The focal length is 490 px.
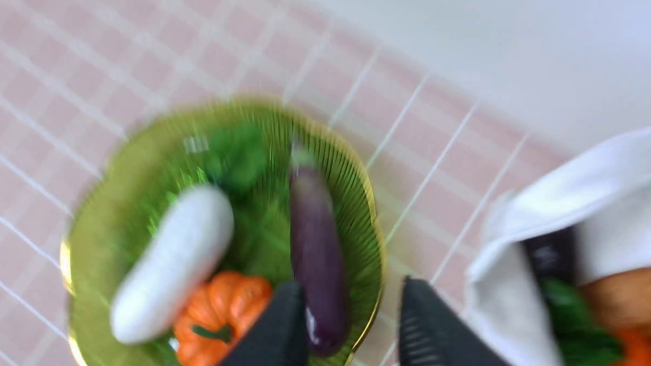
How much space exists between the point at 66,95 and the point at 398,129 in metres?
0.338

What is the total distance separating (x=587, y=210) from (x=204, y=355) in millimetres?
276

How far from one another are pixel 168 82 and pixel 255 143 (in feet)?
0.488

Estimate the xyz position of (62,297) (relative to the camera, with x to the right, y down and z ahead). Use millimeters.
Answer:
(-234, 102, 443)

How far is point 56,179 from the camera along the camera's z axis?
481 millimetres

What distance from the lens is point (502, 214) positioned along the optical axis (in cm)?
29.1

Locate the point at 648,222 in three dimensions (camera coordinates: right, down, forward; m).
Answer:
(0.194, 0.023, 0.293)

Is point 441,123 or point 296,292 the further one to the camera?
point 441,123

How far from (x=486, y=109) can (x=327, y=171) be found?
0.165 meters

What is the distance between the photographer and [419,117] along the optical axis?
461 millimetres

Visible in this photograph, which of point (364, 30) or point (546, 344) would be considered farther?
point (364, 30)

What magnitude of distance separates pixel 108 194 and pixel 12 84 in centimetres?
20.6

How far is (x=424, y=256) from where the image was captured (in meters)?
0.421

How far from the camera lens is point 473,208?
16.93 inches

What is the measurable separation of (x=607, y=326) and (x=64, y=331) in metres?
0.428

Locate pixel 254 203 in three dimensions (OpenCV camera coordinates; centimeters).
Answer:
(-6.1, 1.7, 42.2)

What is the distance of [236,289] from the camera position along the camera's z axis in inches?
14.37

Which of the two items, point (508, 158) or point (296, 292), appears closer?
point (296, 292)

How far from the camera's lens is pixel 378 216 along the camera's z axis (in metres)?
0.435

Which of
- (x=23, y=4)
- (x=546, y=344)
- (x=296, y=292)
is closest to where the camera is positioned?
(x=296, y=292)

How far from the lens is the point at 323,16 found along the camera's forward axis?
0.503 meters

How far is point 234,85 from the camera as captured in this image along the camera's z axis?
494 mm

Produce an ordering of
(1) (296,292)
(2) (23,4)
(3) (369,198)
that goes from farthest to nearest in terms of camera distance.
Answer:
(2) (23,4) → (3) (369,198) → (1) (296,292)
